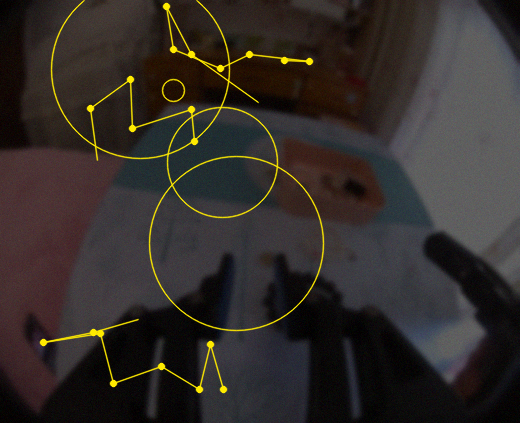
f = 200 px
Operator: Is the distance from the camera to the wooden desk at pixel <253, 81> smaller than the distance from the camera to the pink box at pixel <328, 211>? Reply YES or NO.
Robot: NO.
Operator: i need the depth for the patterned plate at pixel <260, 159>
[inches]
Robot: 14.2 inches.
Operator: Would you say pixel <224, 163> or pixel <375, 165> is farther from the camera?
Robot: Pixel <375, 165>.
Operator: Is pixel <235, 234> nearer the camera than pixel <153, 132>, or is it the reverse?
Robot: Pixel <235, 234>.
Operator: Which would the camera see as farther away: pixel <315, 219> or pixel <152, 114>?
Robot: Pixel <152, 114>.
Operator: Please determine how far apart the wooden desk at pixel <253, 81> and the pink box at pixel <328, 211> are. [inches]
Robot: 32.8 inches.
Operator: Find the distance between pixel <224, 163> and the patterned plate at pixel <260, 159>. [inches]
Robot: 2.6 inches.
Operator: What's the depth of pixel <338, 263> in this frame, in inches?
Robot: 9.7 inches.
